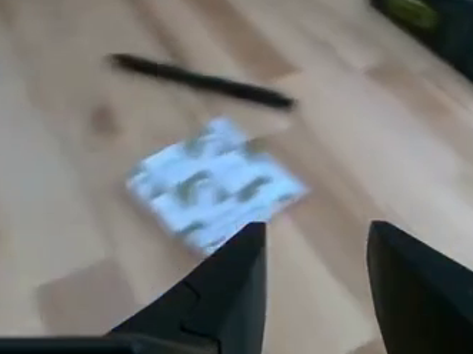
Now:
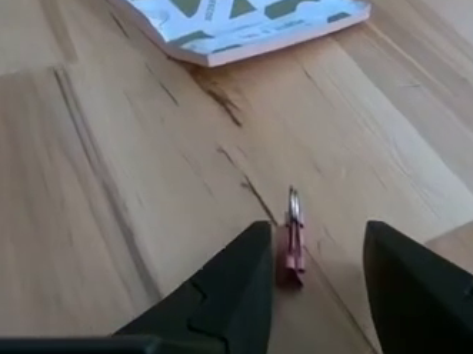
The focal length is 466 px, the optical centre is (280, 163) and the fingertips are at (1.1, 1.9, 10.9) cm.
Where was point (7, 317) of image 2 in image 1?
out of view
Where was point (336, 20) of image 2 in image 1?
[286, 199]
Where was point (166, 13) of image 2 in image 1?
[173, 208]
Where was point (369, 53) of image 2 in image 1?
[308, 220]
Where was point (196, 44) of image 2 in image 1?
[195, 237]
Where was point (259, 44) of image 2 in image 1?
[235, 229]
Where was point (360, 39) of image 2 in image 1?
[303, 208]
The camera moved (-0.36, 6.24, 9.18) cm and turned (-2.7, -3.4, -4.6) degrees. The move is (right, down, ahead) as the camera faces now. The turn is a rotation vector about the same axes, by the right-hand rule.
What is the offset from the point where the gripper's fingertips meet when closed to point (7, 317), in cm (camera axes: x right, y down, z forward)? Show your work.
Same point in image 1: out of view, so can't triangulate
Depth ≈ 9.7 cm
Right of the camera = (x - centre x) * depth / focal length = (7 - 280) * 9.7 / 466 = -5.7 cm
Down from the camera = (y - centre y) * depth / focal length = (317 - 163) * 9.7 / 466 = 3.2 cm
From the fingertips = (right, down, depth) - fingertips = (-5.7, 3.2, 9.7) - (1.1, 1.9, 10.9) = (-6.8, 1.3, -1.2) cm
Between the fingers? no
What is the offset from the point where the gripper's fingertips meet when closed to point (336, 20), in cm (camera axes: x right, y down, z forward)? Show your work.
Same point in image 1: (286, 199)
Lens distortion: small
Without the rotation = (286, 199) rotated by (2.7, 3.4, 4.6) degrees = (312, 179)
Disparity in y = 179 - 20 = 159 px
Pixels from centre = 179 - 163 = 16 px
Depth = (focal length * move down - pixels from centre * move ahead) / disparity = (466 * 6.24 - 16 * 9.18) / 159 = (2907.84 - 146.88) / 159 = 2760.96 / 159 = 17.4 cm
Right of the camera = (x - centre x) * depth / focal length = (336 - 280) * 17.4 / 466 = 2.1 cm
Down from the camera = (y - centre y) * depth / focal length = (20 - 163) * 17.4 / 466 = -5.3 cm
From the fingertips = (right, down, depth) - fingertips = (2.1, -5.3, 17.4) - (1.1, 1.9, 10.9) = (1.0, -7.2, 6.5) cm
Between the fingers? no
